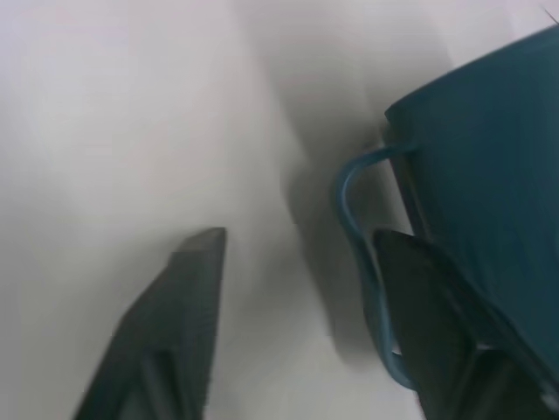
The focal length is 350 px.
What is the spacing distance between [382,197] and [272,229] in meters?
0.04

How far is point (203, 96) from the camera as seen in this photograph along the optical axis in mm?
107

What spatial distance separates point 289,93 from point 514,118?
6.8 cm

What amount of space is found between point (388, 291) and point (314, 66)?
83 millimetres

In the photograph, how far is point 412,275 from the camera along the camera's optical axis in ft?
0.26

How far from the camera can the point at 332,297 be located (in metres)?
0.12

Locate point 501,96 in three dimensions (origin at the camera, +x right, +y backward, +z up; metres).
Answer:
(0.052, -0.080, 0.027)

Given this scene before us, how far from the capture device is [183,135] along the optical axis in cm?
10.3

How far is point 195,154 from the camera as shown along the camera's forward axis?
0.10 m

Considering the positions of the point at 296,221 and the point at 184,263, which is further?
the point at 296,221

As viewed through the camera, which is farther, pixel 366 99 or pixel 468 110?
pixel 366 99

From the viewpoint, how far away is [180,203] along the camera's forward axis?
10.1 cm

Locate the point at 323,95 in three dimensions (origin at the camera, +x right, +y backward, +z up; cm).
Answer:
(1.6, -12.5, 4.2)

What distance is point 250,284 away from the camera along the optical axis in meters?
0.11

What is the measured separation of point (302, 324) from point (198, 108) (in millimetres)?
76

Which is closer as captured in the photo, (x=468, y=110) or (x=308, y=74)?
(x=468, y=110)

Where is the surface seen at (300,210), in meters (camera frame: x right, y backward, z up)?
(0.007, -0.116, 0.000)

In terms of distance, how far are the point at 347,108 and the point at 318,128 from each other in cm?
1.5

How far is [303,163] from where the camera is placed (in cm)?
11.8

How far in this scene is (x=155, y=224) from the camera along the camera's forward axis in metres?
0.10
